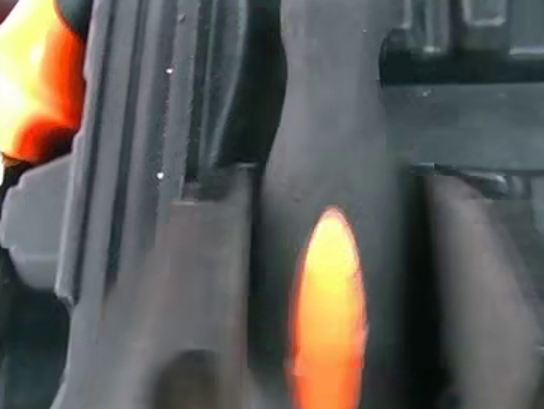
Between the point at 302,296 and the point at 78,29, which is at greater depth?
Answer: The point at 78,29.
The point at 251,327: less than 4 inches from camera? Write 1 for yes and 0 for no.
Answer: 1
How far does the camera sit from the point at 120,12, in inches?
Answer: Approx. 4.1 inches.
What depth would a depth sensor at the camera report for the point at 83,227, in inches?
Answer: Approx. 4.0 inches.
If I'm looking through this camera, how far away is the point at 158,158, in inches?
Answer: Approx. 3.9 inches.
